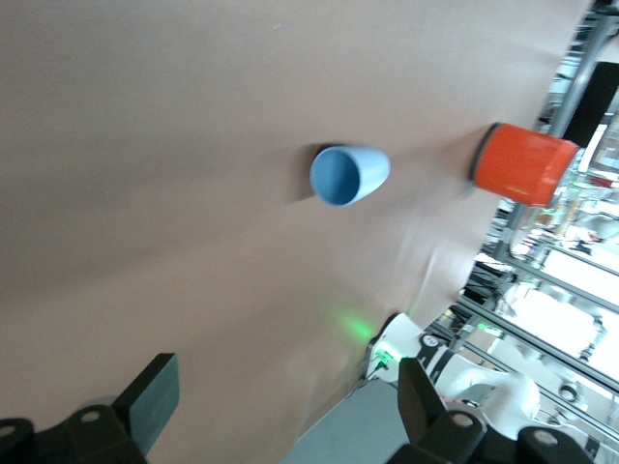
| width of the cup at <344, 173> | 0.073 metres |
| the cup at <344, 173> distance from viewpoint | 0.507 metres |
